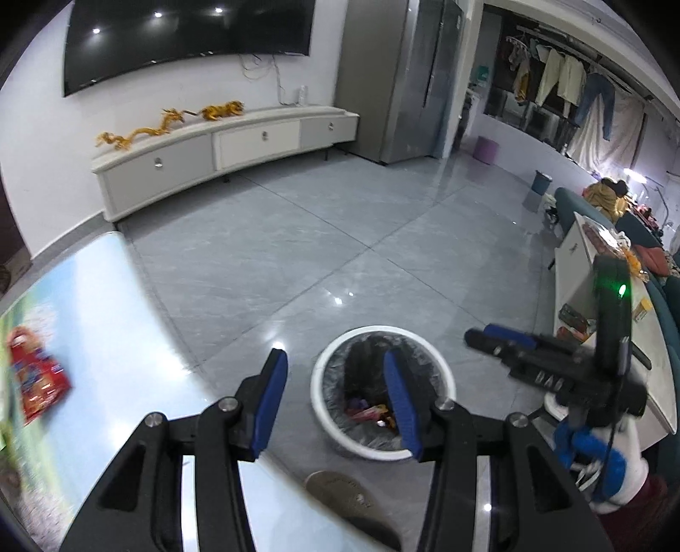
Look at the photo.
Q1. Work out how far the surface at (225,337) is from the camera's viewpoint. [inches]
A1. 27.9 in.

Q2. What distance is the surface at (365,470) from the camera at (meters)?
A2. 0.500 m.

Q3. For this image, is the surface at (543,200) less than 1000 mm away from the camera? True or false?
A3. False.

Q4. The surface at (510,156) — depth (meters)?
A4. 2.819 m.

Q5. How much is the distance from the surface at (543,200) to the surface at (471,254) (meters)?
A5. 2.505 m.

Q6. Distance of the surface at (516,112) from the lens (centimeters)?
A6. 242.6 cm.

